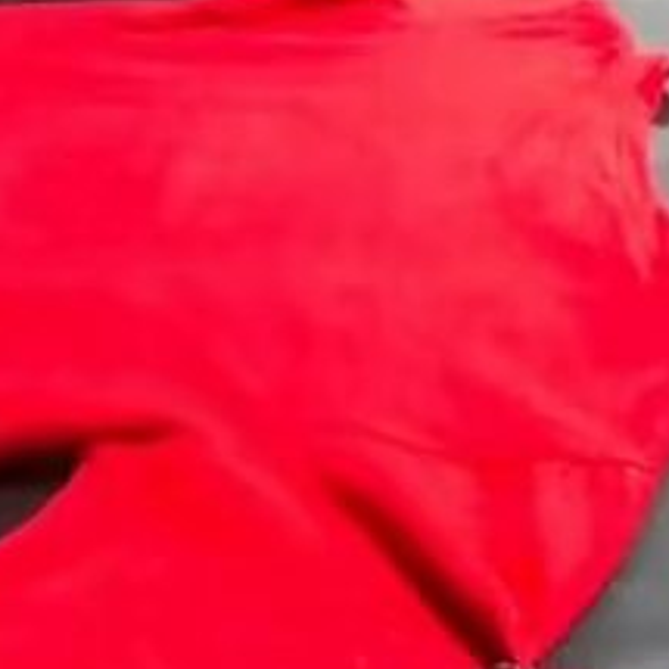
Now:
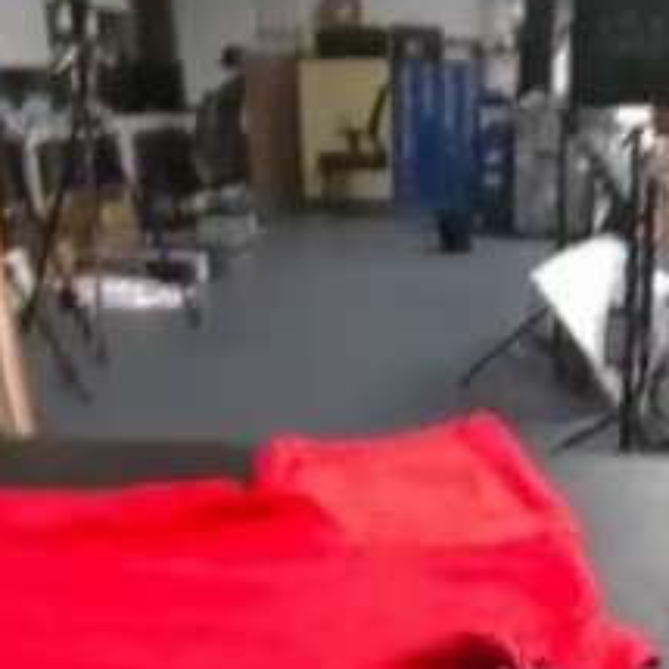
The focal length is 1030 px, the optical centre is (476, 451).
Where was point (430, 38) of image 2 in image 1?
out of view
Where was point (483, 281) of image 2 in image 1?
out of view
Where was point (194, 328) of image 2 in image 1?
out of view
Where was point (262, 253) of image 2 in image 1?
out of view
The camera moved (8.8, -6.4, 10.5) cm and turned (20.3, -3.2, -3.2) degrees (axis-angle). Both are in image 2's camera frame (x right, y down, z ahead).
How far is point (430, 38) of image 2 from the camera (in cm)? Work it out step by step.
Match in image 1: out of view, so can't triangulate
Estimated depth: about 728.6 cm
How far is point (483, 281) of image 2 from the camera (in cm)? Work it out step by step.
Match in image 1: out of view, so can't triangulate
Estimated depth: about 507.7 cm
